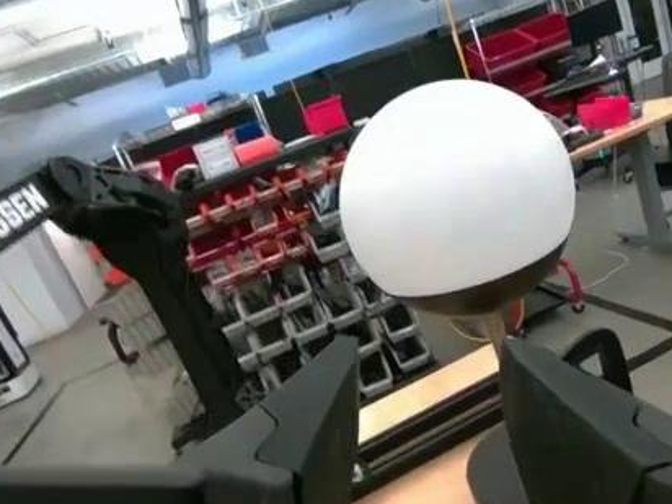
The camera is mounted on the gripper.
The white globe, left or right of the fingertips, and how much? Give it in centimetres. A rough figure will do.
right 5 cm
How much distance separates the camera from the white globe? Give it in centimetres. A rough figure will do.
38 cm
